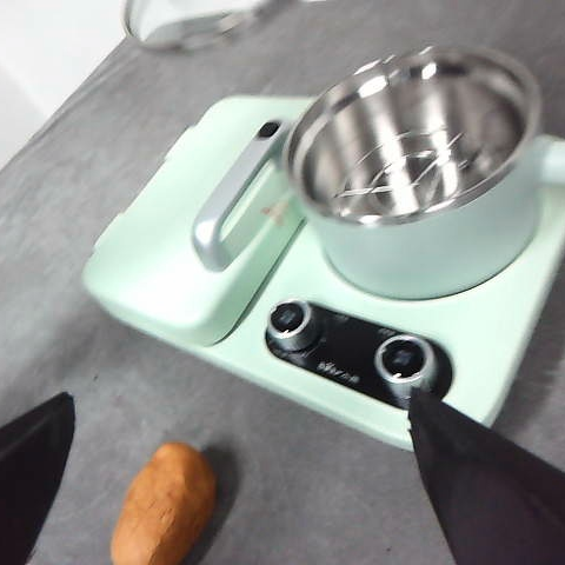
hand lateral shift for the brown potato:
Left: 48 mm.
Aim at the brown potato image vertical direction:
Down.
axial distance tip to the brown potato:
176 mm.
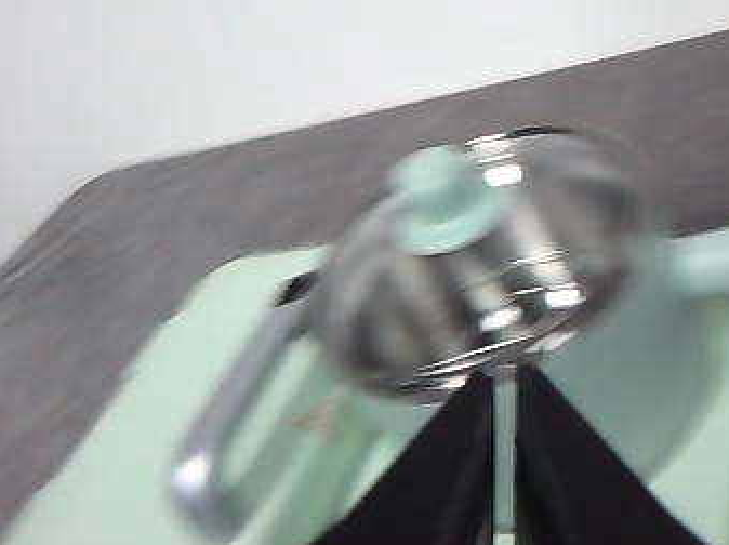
hand lateral shift for the lid:
Left: 1 mm.
axial distance tip to the lid:
261 mm.
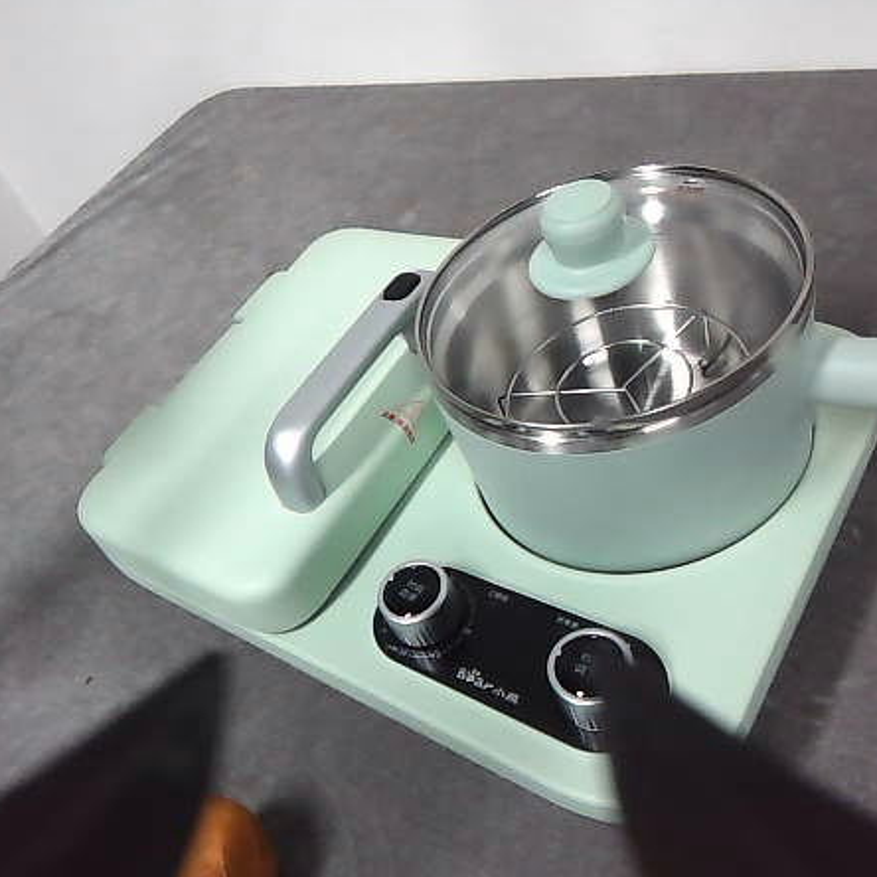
hand lateral shift for the lid located at (623, 303):
Right: 87 mm.
axial distance tip to the lid located at (623, 303):
251 mm.
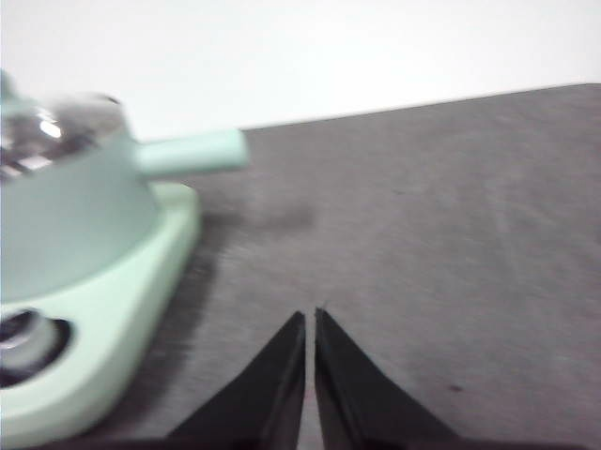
hand lateral shift for the lid:
Left: 178 mm.
axial distance tip to the lid:
183 mm.
